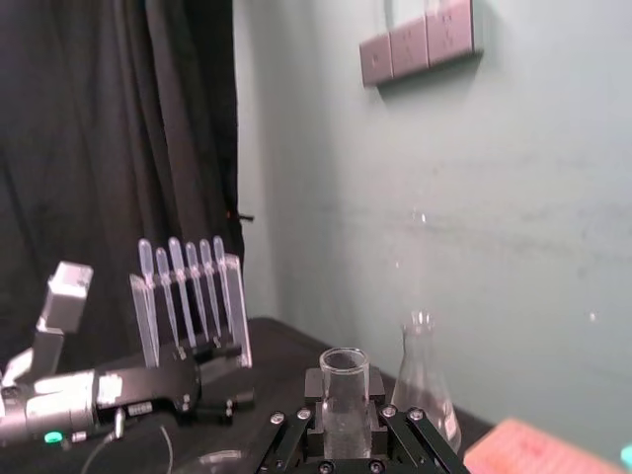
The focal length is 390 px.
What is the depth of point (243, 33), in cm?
130.5
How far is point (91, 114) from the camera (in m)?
1.092
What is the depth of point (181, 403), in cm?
38.5
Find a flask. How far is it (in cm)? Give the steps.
Location: (420, 387)
Opposite edges: (393, 392), (443, 380)
Apparent size = sqrt((443 - 393)^2 + (392 - 380)^2) = 51 px
Actual size ≈ 6.0 cm
Depth = focal length * actual size / apparent size = 390 * 6.0 / 51 = 45.9 cm
